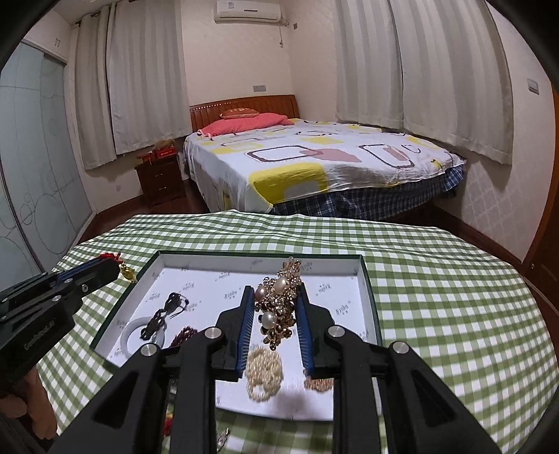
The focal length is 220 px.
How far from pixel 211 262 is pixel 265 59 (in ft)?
9.417

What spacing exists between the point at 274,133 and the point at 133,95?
167.6 cm

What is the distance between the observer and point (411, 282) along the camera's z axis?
10.41 inches

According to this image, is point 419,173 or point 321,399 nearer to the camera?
point 321,399

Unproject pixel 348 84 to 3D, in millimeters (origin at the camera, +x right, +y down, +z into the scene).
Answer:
(694, -1412, 1484)

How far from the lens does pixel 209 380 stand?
0.174ft

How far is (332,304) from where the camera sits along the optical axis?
25.5 centimetres

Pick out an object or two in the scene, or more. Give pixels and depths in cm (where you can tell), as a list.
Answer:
- gold chain (318, 382)
- pearl necklace (264, 370)
- tray (259, 258): 30.6 cm
- small gold charm (128, 273): 15.1 cm

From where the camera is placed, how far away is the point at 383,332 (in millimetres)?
209

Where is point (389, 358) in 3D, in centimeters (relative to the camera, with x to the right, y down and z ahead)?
(4.2, 4.3, 5.9)

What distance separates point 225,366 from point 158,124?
251.2 cm

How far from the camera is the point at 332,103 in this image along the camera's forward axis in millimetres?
1897

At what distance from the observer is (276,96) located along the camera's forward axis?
2288 millimetres

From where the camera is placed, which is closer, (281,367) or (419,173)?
(281,367)

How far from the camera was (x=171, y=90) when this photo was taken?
1689mm

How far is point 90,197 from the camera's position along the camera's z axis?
1.828 meters

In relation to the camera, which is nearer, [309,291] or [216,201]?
[309,291]

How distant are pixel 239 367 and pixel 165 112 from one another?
251.7 cm
